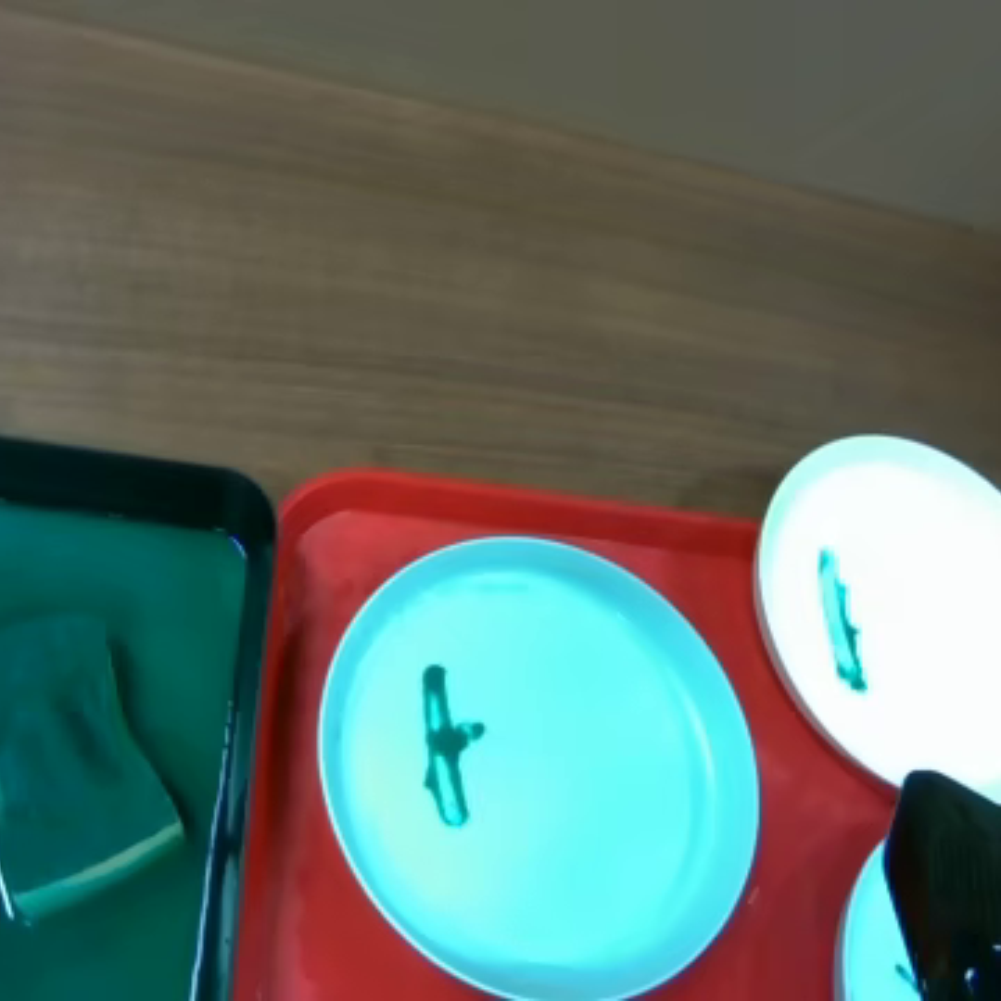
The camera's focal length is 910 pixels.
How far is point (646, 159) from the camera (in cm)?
60.8
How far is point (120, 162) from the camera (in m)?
0.476
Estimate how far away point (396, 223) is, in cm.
51.0
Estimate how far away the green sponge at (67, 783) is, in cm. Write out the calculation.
Actual size ≈ 9.6 cm
Opposite edges: (15, 626), (102, 887)
Size in the image = sqrt((102 - 15)^2 + (887 - 626)^2) = 275 px
Depth = focal length * actual size / size in the image = 910 * 9.6 / 275 = 31.8 cm
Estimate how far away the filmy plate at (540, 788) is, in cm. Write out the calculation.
Actual size ≈ 18.1 cm
Opposite edges: (321, 768), (754, 768)
Size in the image = 754 - 321 = 433 px
Depth = focal length * actual size / size in the image = 910 * 18.1 / 433 = 38.0 cm
